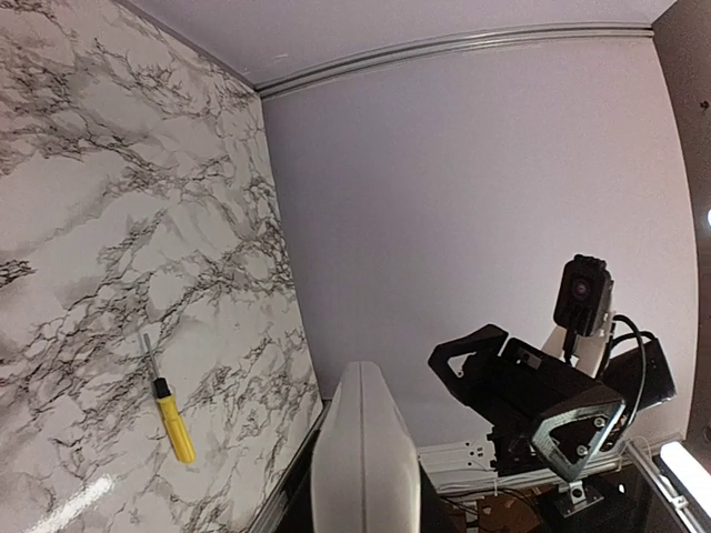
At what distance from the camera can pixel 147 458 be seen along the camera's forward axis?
296 mm

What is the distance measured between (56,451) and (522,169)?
832 millimetres

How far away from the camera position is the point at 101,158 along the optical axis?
303mm

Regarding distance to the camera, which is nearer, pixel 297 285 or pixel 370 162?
pixel 370 162

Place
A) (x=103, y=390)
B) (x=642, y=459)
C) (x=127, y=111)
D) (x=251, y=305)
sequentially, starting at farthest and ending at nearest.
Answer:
(x=642, y=459), (x=251, y=305), (x=127, y=111), (x=103, y=390)

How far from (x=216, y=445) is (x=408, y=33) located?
782 millimetres

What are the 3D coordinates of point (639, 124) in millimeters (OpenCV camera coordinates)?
(613, -330, 630)

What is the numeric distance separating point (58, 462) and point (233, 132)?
55.8 cm

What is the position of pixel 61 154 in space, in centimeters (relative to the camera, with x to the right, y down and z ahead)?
(-27.2, -10.8, 25.2)

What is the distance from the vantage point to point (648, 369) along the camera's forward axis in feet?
0.798

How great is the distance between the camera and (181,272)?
16.47 inches

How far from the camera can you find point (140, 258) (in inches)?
13.79

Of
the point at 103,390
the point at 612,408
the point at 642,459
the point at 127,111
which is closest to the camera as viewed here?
the point at 612,408

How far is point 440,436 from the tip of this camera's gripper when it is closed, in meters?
0.804

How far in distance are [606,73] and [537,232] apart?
410 millimetres

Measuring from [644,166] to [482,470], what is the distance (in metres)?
0.709

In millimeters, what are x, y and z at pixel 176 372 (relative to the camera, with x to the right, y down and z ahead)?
(-207, 110, 373)

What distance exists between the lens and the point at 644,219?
2.152 ft

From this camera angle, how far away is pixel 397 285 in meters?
0.777

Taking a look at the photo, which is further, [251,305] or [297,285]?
[297,285]

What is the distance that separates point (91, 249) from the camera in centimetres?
28.4

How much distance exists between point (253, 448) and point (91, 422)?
285 millimetres

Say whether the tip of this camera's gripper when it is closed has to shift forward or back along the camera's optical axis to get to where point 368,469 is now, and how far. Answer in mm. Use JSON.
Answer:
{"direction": "back", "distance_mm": 25}

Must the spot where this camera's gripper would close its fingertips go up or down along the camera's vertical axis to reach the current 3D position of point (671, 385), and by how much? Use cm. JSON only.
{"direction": "down", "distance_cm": 4.0}

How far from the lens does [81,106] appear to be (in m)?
0.274

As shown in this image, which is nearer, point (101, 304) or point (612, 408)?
point (612, 408)

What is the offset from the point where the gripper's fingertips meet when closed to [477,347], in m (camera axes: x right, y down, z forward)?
(0.081, -0.001, 0.164)
